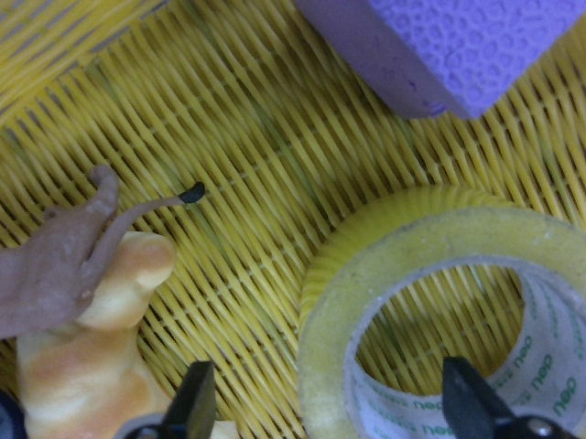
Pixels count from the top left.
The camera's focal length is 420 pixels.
Question: Which is farther out, the point at (241, 367) or the point at (130, 17)?
Answer: The point at (241, 367)

Question: Is the point at (111, 34) set back farther from the camera than the point at (400, 20)?
Answer: Yes

Question: What's the range from the camera to the point at (133, 294)? Use cm. No need to be exact.
Answer: Approximately 16 cm

Question: distance the point at (111, 34) and the point at (241, 367)
Use cm. No need to be exact.
Answer: Approximately 14 cm

Question: Tell me the distance from the viewpoint to the point at (534, 345). Use cm. No need to be exact.
Answer: Approximately 17 cm

Question: Depth to the point at (146, 84), please. Use cm. No need to be exact.
Answer: Approximately 16 cm

